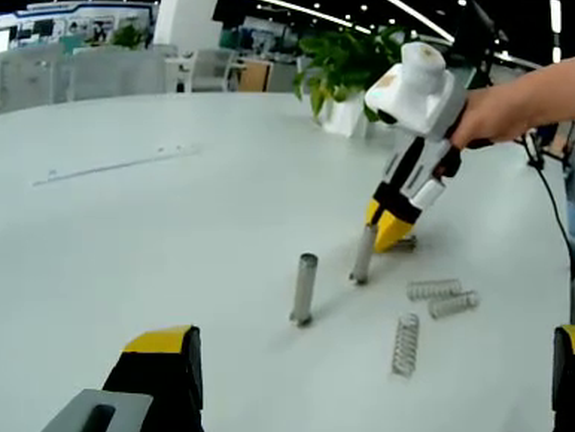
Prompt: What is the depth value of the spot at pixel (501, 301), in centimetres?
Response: 25 cm

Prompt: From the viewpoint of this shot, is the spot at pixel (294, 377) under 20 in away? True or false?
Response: true

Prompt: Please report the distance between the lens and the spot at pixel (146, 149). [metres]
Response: 0.50 m

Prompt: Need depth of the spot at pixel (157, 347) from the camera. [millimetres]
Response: 89 mm

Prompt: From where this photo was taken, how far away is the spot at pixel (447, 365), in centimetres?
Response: 19 cm

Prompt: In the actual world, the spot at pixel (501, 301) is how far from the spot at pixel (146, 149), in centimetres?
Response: 56 cm

